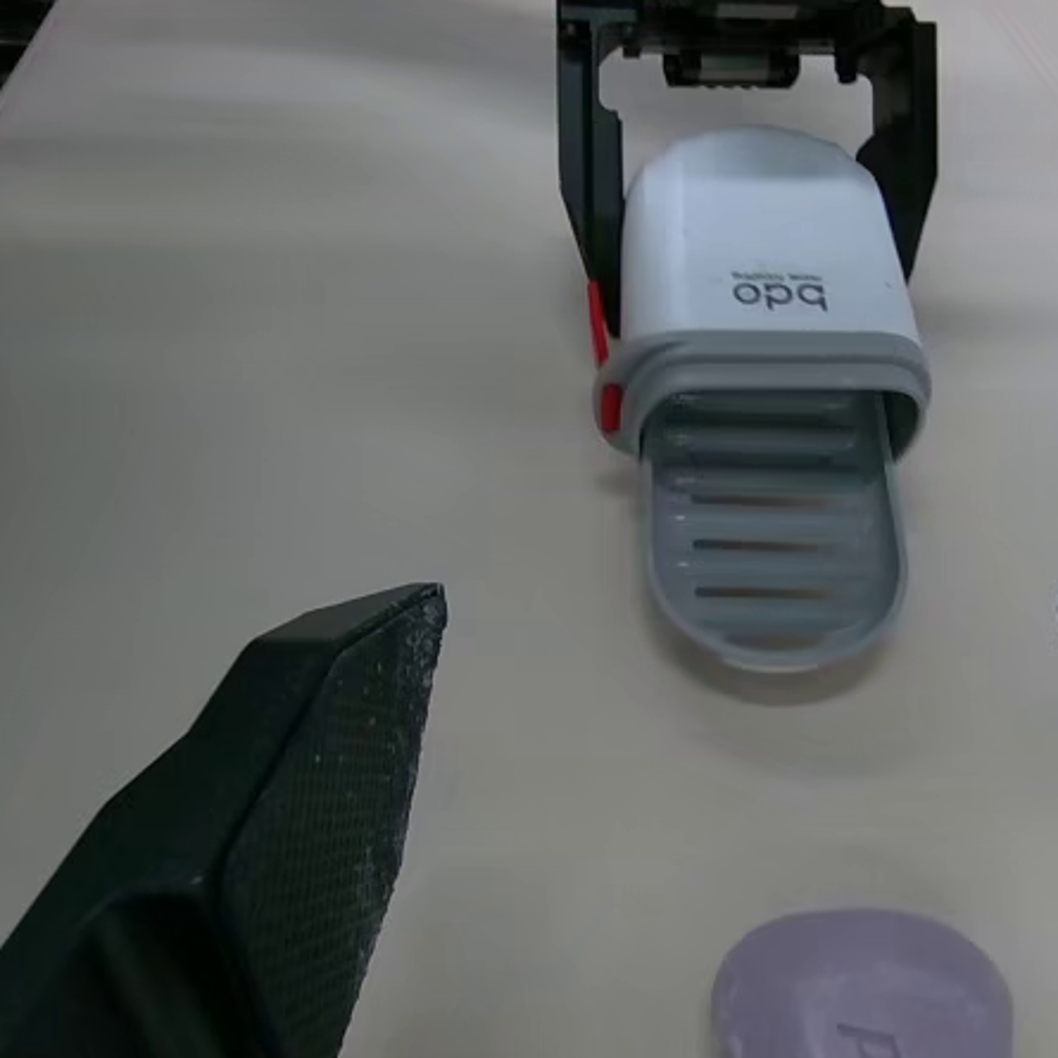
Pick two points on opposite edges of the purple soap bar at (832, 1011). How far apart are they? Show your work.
Real size ≈ 4.7 cm
Endpoints: (714, 1011), (1011, 1011)
Size in pixels = 1011 - 714 = 297 px
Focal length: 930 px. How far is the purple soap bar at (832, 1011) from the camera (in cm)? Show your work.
Depth = focal length · real size / size in pixels = 930 · 4.7 / 297 = 14.7 cm
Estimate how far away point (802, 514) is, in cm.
20.3
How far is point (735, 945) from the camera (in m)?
0.151
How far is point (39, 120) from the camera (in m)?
0.301
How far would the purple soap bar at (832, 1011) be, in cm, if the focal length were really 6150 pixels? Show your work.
Depth = focal length · real size / size in pixels = 6150 · 4.7 / 297 = 97.3 cm
